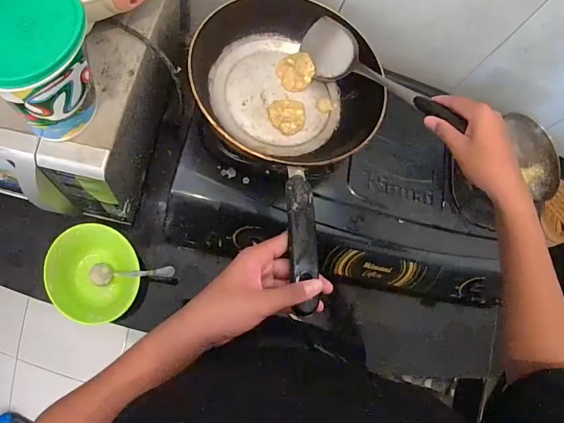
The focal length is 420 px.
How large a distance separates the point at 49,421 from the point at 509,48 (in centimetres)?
90.0

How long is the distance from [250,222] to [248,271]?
22.7cm

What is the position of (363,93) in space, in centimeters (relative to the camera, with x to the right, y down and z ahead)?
(13.1, -18.8, 64.0)

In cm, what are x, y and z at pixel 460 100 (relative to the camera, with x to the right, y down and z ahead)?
(21.2, -12.8, 44.6)

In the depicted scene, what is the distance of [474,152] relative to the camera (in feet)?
1.392

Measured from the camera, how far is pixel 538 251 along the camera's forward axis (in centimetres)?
38.7

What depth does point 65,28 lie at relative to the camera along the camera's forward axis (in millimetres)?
277

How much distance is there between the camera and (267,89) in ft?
2.031

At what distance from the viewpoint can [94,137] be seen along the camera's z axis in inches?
16.69

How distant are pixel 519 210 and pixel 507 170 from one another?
1.80 inches

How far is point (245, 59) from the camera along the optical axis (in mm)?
621

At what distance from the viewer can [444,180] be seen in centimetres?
68.6

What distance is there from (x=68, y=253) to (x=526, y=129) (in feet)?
2.682

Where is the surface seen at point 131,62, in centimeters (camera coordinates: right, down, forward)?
(-18.0, -17.6, 45.0)

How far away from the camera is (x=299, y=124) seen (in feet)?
2.011

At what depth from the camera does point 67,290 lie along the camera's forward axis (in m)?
0.563
